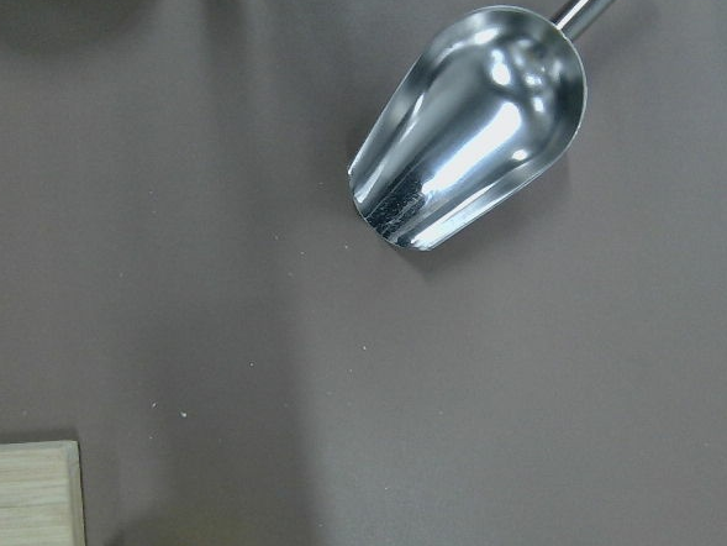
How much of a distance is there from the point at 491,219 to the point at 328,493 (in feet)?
0.65

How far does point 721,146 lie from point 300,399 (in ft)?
1.00

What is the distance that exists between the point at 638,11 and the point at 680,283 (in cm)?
17.2

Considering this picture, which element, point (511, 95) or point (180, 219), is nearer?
point (511, 95)

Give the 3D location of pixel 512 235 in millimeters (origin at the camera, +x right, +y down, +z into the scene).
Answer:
(93, -23, 353)

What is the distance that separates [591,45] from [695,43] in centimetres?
6.5

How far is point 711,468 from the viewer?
0.34 m

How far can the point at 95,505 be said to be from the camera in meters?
0.35

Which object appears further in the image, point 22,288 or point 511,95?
point 22,288

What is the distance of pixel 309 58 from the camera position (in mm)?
360

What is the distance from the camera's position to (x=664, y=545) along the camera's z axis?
1.125 ft

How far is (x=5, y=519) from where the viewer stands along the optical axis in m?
0.34

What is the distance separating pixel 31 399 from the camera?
1.176ft

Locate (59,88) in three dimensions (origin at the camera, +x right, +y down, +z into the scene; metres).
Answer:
(-0.191, -0.116, 0.365)

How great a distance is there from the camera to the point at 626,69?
0.35m

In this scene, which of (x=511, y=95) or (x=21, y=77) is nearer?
(x=511, y=95)

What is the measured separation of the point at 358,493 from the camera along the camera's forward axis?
35.0 cm

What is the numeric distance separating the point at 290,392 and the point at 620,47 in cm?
29.8

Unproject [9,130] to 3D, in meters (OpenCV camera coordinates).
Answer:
(-0.223, -0.090, 0.365)

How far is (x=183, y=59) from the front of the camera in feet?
1.19

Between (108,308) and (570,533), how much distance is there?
31.8 centimetres
